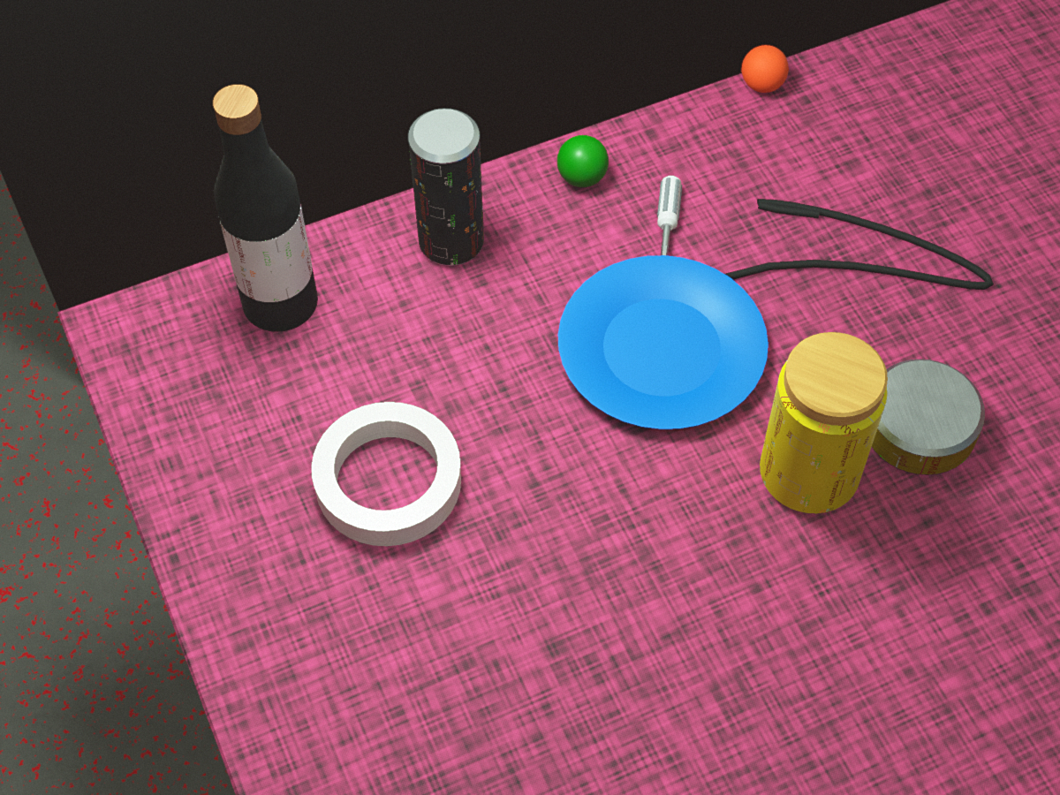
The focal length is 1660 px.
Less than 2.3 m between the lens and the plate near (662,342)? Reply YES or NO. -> YES
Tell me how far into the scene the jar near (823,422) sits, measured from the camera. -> 1.11 m
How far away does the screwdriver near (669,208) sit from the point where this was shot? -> 1.35 m
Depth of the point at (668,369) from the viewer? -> 1.28 m
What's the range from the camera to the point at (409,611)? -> 1.17 m
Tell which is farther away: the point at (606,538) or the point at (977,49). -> the point at (977,49)
